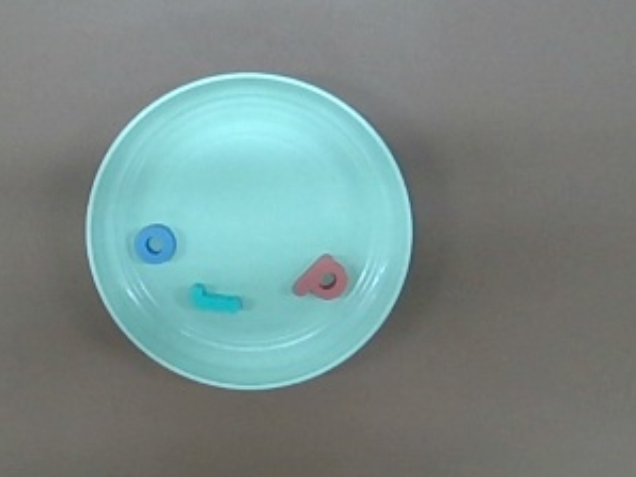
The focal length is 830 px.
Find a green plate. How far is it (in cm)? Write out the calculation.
Position in the image: (264, 177)
Endpoints: (88, 231), (411, 231)
Span in pixels = 411 - 88 = 323 px
Physical span ~ 19.6 cm
Depth = focal length * physical span / span in pixels = 830 * 19.6 / 323 = 50.4 cm
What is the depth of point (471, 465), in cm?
55.5
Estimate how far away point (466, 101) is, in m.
0.51
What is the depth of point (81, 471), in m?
0.56
